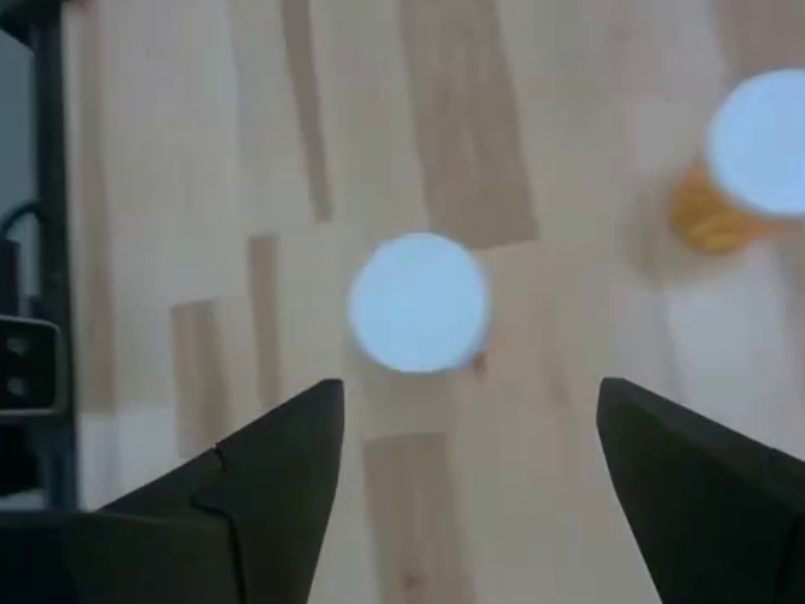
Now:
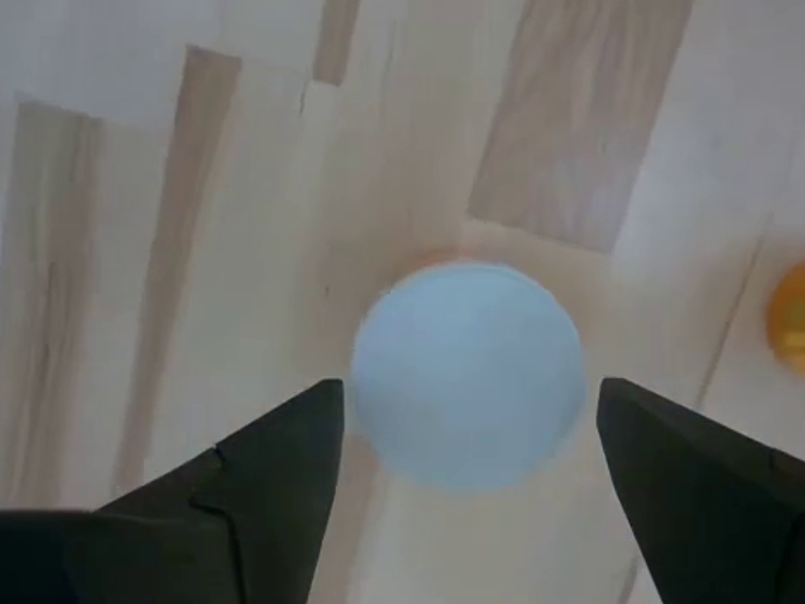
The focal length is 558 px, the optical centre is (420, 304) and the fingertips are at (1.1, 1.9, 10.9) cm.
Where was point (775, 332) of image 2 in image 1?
[681, 230]
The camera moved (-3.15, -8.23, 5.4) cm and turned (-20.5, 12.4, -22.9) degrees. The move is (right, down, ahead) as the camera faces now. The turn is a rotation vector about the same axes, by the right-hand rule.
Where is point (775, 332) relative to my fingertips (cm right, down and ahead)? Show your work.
In image 1: (681, 230)
Lens distortion: small
Corrected for the turn = (681, 230) rotated by (20.5, -12.4, 22.9) degrees = (609, 118)
Shift in y = 118 - 332 = -214 px
Pixels from centre = 118 - 304 = -186 px
Depth = (focal length × move down - pixels from centre × move ahead) / shift = (558 × (-8.23) - (-186) × 5.4) / (-214) = (-4592.34 - (-1004.4)) / (-214) = -3587.94 / (-214) = 16.8 cm
Right of the camera = (x - centre x) × depth / focal length = (775 - 420) × 16.8 / 558 = 10.7 cm
Down from the camera = (y - centre y) × depth / focal length = (332 - 304) × 16.8 / 558 = 0.8 cm
Offset = (right, down, depth) - fingertips = (10.7, 0.8, 16.8) - (1.1, 1.9, 10.9) = (9.6, -1.1, 5.9) cm
Is that point where the fingertips would close? no
